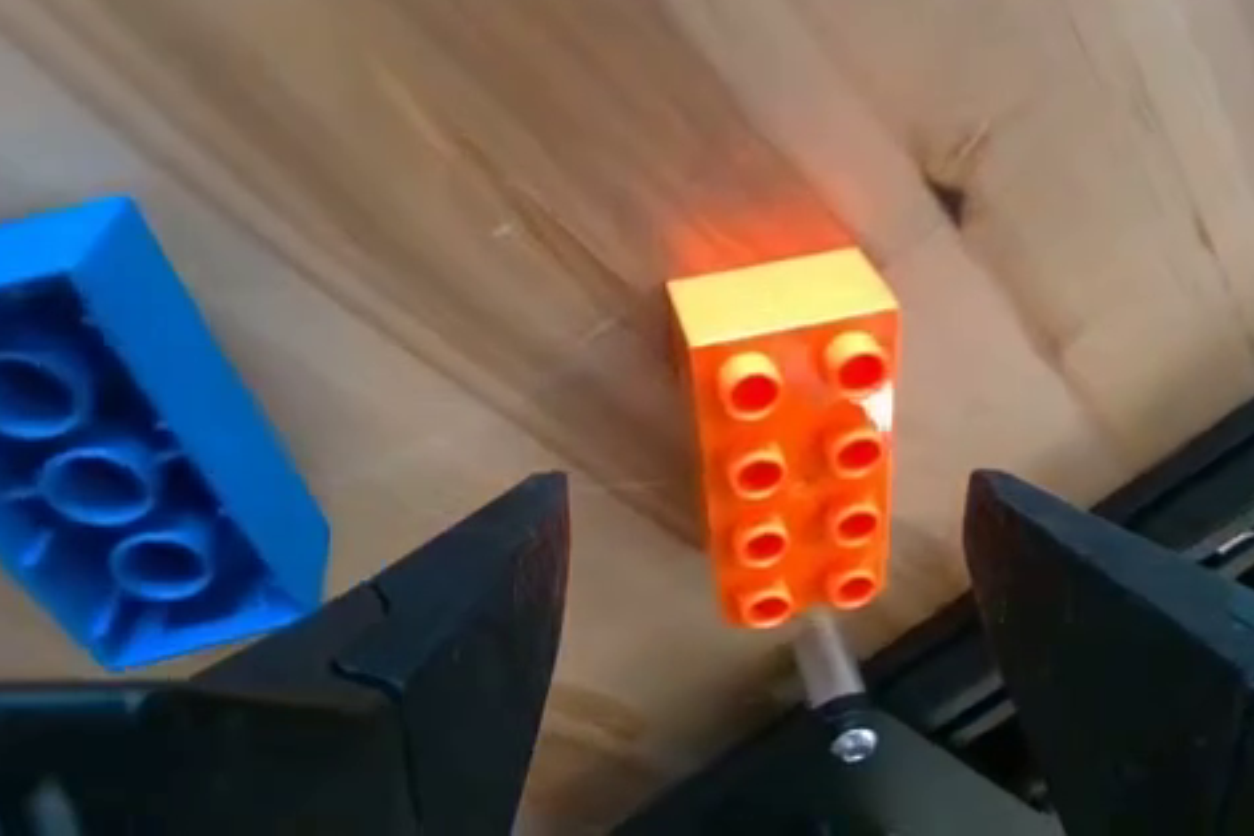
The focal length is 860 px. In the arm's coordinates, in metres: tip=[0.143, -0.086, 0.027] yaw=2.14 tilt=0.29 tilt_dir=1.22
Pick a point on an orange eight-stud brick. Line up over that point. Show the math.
Orange eight-stud brick: at (792, 469)
Spot straight below the gripper: (746, 413)
Offset right in the picture ≈ 0.008 m
Offset up in the picture ≈ -0.012 m
Picture right, in the arm's axes = (cos(yaw), sin(yaw)) = (cos(2.14), sin(2.14)) = (-0.539, 0.842)
Picture up, in the arm's axes = (-sin(yaw), cos(yaw)) = (-0.842, -0.539)
Move = offset right × picture right + offset up × picture up = 0.008 × (-0.539, 0.842) + (-0.012) × (-0.842, -0.539) = (0.006, 0.013) m
Goal = tip + move = (0.143, -0.086) + (0.006, 0.013) = (0.149, -0.073) m
Distance to move = √(0.006² + 0.013²) = 0.014 m
Already lined up (within 0.02 m)? 0.014 < 0.02, so yes
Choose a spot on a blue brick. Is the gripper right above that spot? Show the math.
Blue brick: at (81, 421)
Spot straight below the gripper: (746, 413)
Offset right in the picture ≈ -0.087 m
Offset up in the picture ≈ 0.009 m
Picture right, in the arm's axes = (cos(yaw), sin(yaw)) = (cos(2.14), sin(2.14)) = (-0.539, 0.842)
Picture up, in the arm's axes = (-sin(yaw), cos(yaw)) = (-0.842, -0.539)
Move = offset right × picture right + offset up × picture up = -0.087 × (-0.539, 0.842) + 0.009 × (-0.842, -0.539) = (0.039, -0.078) m
Goal = tip + move = (0.143, -0.086) + (0.039, -0.078) = (0.182, -0.164) m
Distance to move = √(0.039² + (-0.078)²) = 0.087 m
Lined up (within 0.02 m)? 0.087 ≥ 0.02, so no
